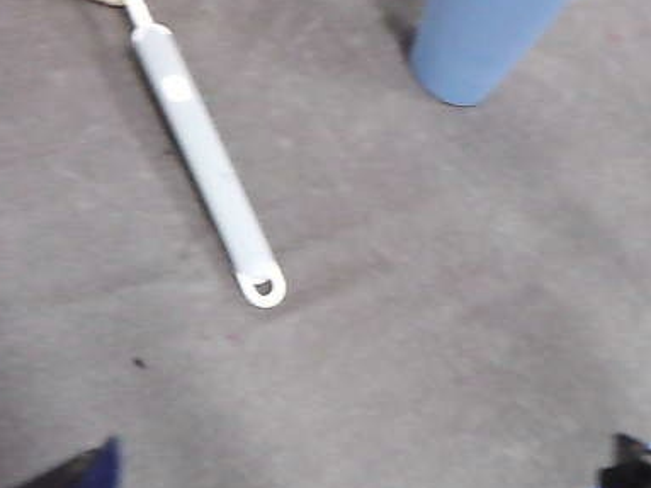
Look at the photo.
**Question:** Suppose a calibration error shifted a marker from the light blue cup to the handle. In which direction is the shift, right or left?
**Answer:** left

**Question:** If you covered the left half of this photo with your hand, would most of the light blue cup still be visible?
**Answer:** yes

**Question:** Suppose someone nudged the handle closer to the gripper. In the camera's view, would it shift right or left?
**Answer:** right

**Question:** When a scanner sweeps this picture from top to bottom, does it reach the handle later than the light blue cup?
**Answer:** yes

